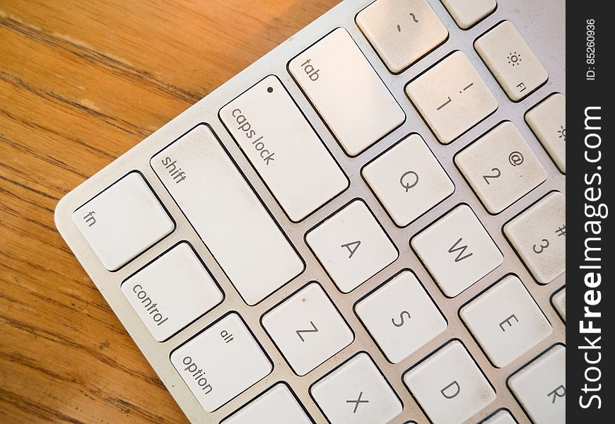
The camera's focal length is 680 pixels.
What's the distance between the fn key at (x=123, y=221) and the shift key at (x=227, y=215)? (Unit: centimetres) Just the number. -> 2.3
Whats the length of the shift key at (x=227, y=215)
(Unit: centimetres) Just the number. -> 3.9
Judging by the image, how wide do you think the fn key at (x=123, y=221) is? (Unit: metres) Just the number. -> 0.016
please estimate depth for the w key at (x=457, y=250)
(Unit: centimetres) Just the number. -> 14.9
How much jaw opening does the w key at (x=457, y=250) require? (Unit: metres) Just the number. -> 0.016
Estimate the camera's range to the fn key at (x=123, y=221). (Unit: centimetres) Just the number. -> 15.1
